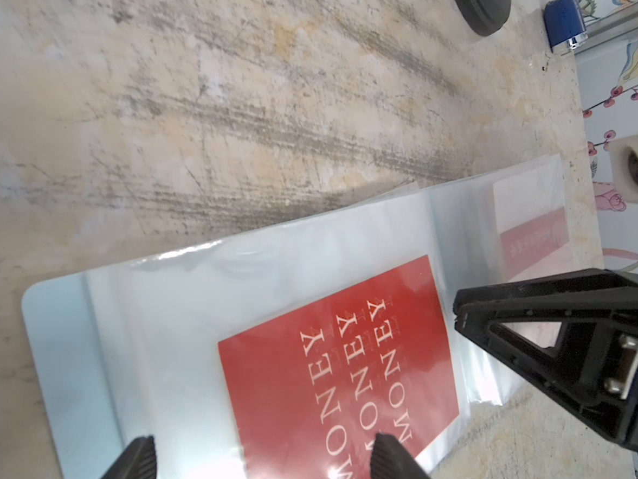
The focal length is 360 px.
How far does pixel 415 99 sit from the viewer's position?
0.273 m

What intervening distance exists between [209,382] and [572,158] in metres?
0.613

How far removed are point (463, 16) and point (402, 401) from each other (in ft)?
1.056

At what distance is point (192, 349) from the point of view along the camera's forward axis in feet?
0.386

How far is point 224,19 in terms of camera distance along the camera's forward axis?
159 mm

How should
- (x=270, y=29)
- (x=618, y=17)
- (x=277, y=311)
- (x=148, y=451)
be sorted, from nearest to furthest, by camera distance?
(x=148, y=451), (x=277, y=311), (x=270, y=29), (x=618, y=17)

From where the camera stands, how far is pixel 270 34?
17.9cm

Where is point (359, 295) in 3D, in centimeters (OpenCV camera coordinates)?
(1.8, 2.5, 17.5)

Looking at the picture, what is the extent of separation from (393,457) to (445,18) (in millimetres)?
336

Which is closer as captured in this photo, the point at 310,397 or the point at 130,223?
the point at 130,223

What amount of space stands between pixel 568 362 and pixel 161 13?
24.1 centimetres

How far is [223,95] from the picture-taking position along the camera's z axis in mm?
154

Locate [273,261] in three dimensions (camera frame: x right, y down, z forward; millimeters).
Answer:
(-19, 9, 146)

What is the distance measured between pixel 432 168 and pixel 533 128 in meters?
0.255

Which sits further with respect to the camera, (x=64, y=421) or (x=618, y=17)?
(x=618, y=17)

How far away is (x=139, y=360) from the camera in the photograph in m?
0.107

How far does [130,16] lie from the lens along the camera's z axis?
128mm

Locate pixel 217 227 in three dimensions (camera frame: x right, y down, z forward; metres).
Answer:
(-0.042, -0.005, 0.143)

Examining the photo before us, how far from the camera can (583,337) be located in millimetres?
194

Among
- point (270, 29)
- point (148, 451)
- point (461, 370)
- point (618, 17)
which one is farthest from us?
point (618, 17)

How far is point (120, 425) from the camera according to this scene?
10.5 centimetres

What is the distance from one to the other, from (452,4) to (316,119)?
0.227 meters

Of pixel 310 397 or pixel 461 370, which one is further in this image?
pixel 461 370
